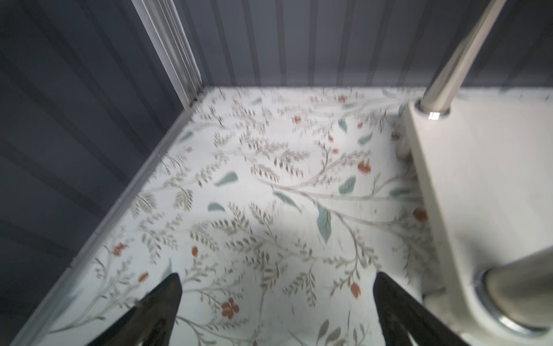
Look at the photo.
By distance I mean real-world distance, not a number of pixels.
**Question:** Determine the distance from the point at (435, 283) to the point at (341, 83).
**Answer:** Roughly 34.3 centimeters

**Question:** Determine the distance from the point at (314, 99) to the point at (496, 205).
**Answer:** Roughly 26.7 centimeters

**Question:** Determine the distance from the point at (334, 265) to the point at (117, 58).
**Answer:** Roughly 39.9 centimeters

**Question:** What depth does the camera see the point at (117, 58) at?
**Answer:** Roughly 29.5 centimeters

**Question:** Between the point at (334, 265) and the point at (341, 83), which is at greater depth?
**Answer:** The point at (341, 83)

